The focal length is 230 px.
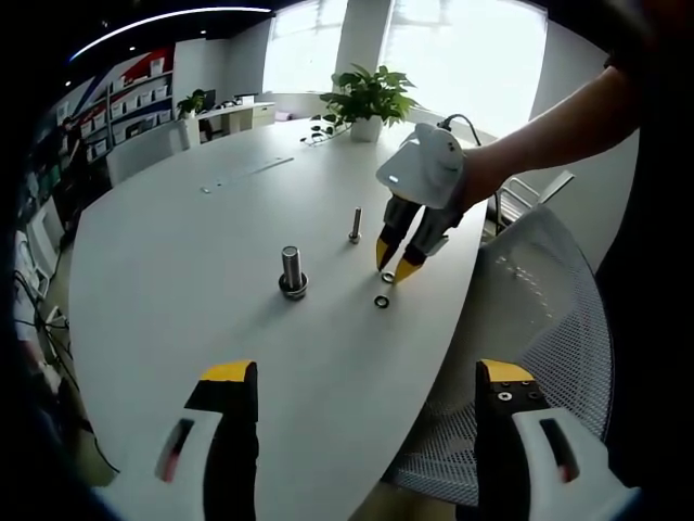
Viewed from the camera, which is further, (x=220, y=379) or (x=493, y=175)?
(x=493, y=175)

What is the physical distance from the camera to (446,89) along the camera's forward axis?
73.47 inches

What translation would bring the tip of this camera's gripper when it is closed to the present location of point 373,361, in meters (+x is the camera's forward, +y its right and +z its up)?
(0.117, 0.013, -0.045)

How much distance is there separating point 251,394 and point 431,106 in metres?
2.880

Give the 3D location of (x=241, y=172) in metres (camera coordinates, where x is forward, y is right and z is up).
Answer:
(0.547, -0.330, 0.264)

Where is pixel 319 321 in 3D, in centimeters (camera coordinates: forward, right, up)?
(25.9, -4.6, -6.5)

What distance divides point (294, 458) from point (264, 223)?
362mm

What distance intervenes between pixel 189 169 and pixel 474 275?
849 mm

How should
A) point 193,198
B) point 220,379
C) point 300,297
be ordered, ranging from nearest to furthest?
1. point 220,379
2. point 300,297
3. point 193,198

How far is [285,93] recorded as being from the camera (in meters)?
2.838

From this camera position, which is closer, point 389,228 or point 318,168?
point 389,228

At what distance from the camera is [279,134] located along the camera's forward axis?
0.908 m

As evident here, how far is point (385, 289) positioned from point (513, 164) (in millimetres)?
234

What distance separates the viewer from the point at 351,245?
0.368m

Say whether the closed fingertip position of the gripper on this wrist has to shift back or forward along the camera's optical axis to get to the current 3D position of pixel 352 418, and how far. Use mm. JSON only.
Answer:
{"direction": "forward", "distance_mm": 68}

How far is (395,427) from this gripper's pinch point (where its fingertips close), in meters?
0.122

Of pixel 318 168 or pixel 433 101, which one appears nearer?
pixel 318 168

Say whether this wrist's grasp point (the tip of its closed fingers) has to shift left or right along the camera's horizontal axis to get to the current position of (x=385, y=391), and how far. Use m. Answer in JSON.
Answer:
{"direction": "right", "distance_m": 0.024}

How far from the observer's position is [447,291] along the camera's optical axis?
0.326 meters

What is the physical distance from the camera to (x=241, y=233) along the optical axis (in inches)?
13.88

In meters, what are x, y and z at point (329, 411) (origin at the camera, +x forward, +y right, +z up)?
(0.185, -0.028, -0.139)

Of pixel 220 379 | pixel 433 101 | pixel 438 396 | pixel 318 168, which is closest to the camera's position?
pixel 220 379

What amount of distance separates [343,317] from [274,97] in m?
4.205

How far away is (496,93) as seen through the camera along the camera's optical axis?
1599 millimetres

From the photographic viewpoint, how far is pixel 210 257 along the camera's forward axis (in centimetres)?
30.2

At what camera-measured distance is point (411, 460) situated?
0.156 m

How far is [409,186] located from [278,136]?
0.949 m
